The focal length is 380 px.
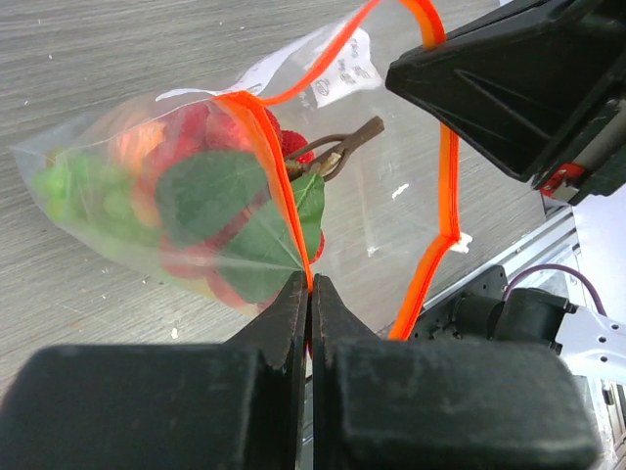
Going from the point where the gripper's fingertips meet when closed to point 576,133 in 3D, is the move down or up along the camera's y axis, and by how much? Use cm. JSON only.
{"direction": "up", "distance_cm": 5.4}

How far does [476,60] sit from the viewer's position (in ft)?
0.493

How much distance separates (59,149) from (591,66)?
0.354 meters

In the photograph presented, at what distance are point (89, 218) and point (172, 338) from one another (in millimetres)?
133

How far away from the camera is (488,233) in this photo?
1.877ft

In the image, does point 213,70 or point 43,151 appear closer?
point 43,151

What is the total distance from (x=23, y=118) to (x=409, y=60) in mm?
306

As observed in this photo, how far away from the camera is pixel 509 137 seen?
16.1 cm

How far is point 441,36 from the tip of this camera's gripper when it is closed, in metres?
0.120

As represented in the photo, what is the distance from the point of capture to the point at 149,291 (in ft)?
1.155

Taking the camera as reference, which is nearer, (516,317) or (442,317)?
(516,317)

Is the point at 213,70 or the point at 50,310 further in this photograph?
the point at 213,70

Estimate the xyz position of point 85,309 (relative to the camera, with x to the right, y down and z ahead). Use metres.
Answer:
(-0.197, 0.063, 0.328)

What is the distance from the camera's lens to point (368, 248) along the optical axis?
1.541 feet

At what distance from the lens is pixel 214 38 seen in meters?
0.372

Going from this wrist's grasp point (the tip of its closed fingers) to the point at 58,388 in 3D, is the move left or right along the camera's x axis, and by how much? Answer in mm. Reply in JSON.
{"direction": "left", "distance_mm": 20}

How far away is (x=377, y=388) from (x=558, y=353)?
17.55 inches

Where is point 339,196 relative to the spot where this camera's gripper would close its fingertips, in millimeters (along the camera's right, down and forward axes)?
(33, -64, 297)

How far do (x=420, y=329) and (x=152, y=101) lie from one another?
406 mm

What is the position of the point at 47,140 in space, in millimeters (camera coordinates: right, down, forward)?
(-218, -79, 311)

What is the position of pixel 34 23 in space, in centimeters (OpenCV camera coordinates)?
(-22.4, -17.1, 30.5)

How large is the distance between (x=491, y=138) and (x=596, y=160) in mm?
40

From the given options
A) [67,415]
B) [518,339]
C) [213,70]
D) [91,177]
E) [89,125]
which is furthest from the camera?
[518,339]

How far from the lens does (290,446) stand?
0.072 metres

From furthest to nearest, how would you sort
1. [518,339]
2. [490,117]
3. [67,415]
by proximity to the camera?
[518,339] → [490,117] → [67,415]

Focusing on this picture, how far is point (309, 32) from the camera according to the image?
0.420 metres

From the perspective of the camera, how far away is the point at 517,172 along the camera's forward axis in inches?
6.48
